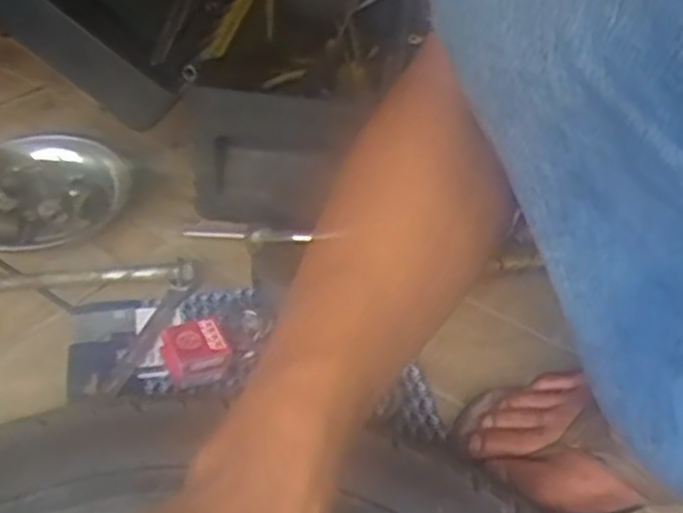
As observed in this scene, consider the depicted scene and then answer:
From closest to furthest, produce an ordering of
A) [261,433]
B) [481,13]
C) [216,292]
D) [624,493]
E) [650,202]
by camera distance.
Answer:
[481,13] < [650,202] < [261,433] < [624,493] < [216,292]

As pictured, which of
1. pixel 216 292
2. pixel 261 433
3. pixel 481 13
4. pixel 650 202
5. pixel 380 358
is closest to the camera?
pixel 481 13

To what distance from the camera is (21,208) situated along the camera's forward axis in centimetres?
62.7

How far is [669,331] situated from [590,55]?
0.180 meters

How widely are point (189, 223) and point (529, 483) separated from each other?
37.5 centimetres

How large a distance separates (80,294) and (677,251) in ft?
1.518

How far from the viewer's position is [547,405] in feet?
1.616

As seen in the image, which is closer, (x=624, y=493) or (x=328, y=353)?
(x=328, y=353)

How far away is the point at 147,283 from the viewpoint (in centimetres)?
59.2

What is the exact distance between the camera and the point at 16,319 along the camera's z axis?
56.7 cm

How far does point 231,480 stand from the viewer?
26.1cm

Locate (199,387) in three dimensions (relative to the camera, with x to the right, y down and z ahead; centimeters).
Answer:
(-9.7, 8.9, 52.8)

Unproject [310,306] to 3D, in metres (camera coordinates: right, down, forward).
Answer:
(-0.012, 0.020, 0.304)

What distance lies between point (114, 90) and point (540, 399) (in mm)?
406

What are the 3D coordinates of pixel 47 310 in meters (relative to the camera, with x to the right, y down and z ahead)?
(-0.218, 0.040, 0.577)

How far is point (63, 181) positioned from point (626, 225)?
0.526 metres

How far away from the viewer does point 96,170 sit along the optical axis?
676mm

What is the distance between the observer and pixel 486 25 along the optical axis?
0.207 meters

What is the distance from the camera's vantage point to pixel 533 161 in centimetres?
23.9

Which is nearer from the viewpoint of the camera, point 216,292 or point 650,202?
point 650,202

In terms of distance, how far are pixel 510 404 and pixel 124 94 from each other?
0.395 m

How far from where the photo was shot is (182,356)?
50.9 centimetres

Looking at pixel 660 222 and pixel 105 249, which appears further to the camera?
pixel 105 249
